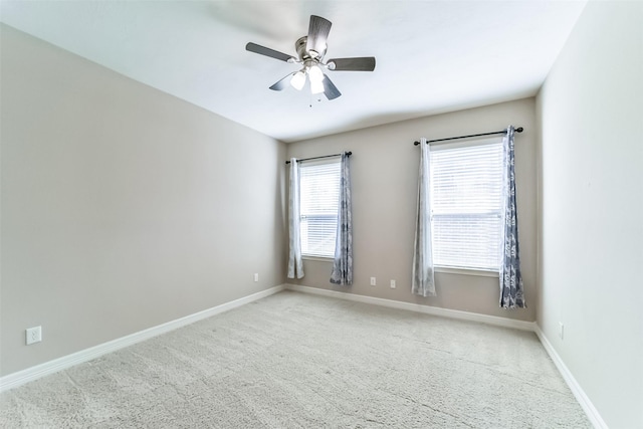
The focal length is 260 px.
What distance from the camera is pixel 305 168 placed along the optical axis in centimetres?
455

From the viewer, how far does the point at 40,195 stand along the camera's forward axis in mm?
2064

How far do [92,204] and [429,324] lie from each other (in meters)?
3.70

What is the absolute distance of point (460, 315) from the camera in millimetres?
3285

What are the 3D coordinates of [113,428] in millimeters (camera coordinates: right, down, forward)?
(-1232, 1265, 1543)

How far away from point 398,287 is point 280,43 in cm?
322

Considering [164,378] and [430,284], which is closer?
[164,378]

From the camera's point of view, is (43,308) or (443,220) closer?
(43,308)

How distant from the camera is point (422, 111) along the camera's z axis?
11.1ft

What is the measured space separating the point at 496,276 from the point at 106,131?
173 inches

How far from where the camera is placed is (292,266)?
447cm

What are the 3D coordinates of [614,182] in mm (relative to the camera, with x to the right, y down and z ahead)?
(1598, -175, 1424)

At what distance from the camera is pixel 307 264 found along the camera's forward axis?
4496 mm

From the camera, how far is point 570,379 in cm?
192

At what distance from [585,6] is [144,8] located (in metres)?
2.91

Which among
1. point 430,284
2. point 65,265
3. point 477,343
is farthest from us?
point 430,284

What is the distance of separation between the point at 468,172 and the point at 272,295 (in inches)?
133

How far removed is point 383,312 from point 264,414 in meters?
2.18

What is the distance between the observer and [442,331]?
115 inches

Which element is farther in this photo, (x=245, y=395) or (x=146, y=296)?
(x=146, y=296)

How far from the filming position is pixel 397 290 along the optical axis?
12.2ft

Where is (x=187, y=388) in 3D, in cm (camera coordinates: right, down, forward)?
(-98, 127, 191)

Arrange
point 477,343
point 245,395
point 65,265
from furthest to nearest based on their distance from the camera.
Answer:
point 477,343 > point 65,265 > point 245,395
